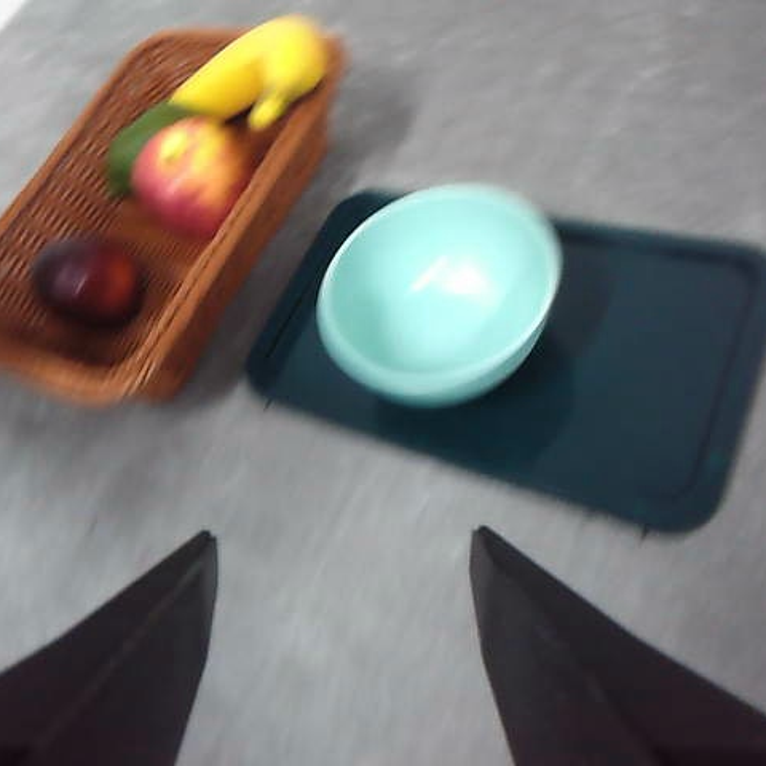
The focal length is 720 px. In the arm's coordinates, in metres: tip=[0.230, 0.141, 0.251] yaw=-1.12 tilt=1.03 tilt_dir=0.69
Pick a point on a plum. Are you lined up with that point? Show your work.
Plum: pixel (88, 280)
Where the gripper would land, going straight down: (539, 755)
Offset right in the image ≈ -0.229 m
Offset up in the image ≈ 0.268 m
Image right, in the arm's axes = (cos(yaw), sin(yaw)) = (cos(-1.12), sin(-1.12)) = (0.436, -0.900)
Image up, in the arm's axes = (-sin(yaw), cos(yaw)) = (0.900, 0.436)
Move = offset right × image right + offset up × image up = -0.229 × (0.436, -0.900) + 0.268 × (0.900, 0.436) = (0.141, 0.323) m
Target = tip + move = (0.230, 0.141) + (0.141, 0.323) = (0.371, 0.464) m
Length of the move = √(0.141² + 0.323²) = 0.352 m
Lined up (within 0.02 m)? 0.352 ≥ 0.02, so no
